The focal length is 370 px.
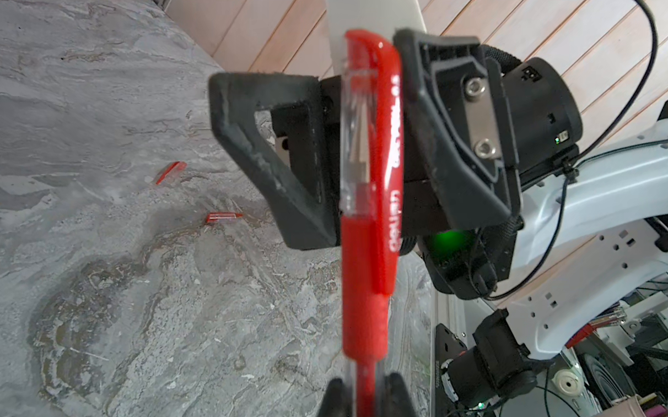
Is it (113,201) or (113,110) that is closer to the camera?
(113,201)

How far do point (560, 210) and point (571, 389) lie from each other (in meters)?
0.638

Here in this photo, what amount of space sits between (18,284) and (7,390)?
0.069m

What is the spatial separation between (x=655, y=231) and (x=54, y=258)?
527 mm

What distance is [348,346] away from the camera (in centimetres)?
8.5

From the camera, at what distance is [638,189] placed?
26.1cm

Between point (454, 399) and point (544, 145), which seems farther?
point (454, 399)

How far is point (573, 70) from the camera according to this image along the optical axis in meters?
0.600

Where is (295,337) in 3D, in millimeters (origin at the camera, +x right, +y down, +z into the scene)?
(-39, 128, 413)

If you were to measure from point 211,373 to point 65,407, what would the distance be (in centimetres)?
10.0

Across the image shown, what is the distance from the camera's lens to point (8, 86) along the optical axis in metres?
0.373

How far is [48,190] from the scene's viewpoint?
33.9 centimetres

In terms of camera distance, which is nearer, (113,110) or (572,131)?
(572,131)

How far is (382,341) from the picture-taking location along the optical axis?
0.277 feet

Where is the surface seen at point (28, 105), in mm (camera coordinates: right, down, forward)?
(-288, -94, 374)

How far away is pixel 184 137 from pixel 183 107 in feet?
0.200

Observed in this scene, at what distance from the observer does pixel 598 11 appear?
0.554 metres

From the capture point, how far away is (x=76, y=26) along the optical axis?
0.483m

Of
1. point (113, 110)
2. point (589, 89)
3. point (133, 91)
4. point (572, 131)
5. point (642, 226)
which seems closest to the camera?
point (572, 131)

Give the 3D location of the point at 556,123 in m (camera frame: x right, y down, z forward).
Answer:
(0.129, -0.046, 0.201)

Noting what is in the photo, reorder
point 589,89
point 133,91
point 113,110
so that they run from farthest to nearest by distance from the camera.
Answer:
1. point 589,89
2. point 133,91
3. point 113,110

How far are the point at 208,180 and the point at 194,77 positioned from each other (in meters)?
0.201

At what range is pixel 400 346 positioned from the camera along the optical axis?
51.5 centimetres
